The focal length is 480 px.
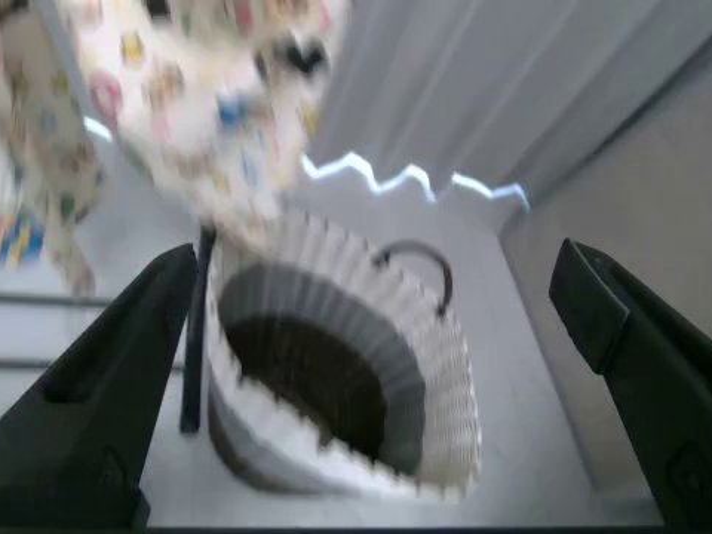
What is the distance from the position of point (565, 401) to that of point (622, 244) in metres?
0.46

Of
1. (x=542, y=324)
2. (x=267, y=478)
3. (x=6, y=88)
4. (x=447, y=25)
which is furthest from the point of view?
(x=542, y=324)

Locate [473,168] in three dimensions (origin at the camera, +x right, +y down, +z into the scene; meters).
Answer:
(0.396, -0.332, 1.628)

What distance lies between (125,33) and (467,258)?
1.25m

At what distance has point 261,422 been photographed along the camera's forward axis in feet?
2.19

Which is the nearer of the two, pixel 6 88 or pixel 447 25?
pixel 6 88

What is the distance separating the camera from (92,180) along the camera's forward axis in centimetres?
68.3

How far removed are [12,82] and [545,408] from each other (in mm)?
1356

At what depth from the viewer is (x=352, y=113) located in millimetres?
1355

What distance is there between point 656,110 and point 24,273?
1.58 metres

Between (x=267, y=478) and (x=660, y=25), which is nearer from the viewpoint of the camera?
(x=267, y=478)

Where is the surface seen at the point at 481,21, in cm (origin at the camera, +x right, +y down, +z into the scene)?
(29.4, -57.6, 112.9)

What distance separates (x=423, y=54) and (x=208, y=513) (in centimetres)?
114.5

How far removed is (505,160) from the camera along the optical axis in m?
1.61

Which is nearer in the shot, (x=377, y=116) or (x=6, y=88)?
(x=6, y=88)

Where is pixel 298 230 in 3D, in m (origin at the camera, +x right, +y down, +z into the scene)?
(-0.099, -0.063, 0.835)

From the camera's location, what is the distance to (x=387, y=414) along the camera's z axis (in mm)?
966

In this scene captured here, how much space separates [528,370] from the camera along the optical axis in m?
1.39

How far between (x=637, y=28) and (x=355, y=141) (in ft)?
2.56

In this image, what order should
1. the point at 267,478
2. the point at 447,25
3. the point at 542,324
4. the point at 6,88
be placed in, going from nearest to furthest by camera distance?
the point at 6,88 < the point at 267,478 < the point at 447,25 < the point at 542,324

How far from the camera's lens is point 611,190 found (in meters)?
1.32

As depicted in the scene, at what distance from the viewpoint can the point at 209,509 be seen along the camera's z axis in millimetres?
928

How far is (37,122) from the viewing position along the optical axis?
55.0 cm
